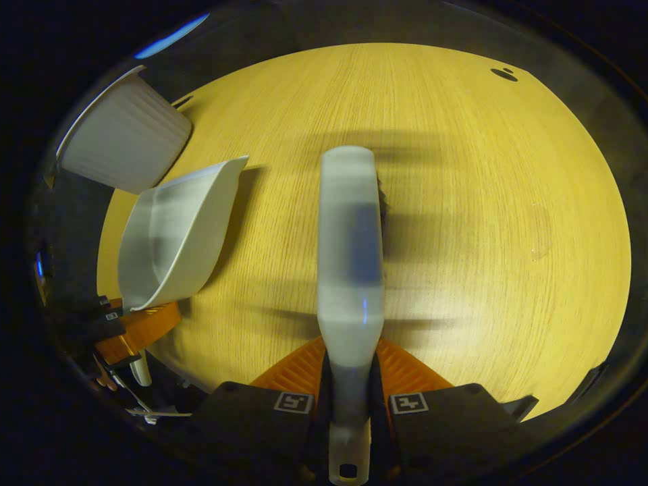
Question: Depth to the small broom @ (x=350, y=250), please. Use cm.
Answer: The small broom @ (x=350, y=250) sits about 10 cm away.

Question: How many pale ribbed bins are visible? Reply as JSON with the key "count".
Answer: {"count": 1}

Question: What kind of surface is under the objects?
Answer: They are on a light yellowish surface with a wood grain.

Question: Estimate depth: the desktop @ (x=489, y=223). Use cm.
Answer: That's 13 cm.

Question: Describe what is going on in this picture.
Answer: A gripper with orange fingers is holding a long white handled tool upright in the middle of the view. To the left are a white scoop-shaped pan and a pale ribbed bin. Another orange and black gripper is partly visible at the lower left.

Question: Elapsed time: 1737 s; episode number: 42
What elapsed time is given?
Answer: 1737 s

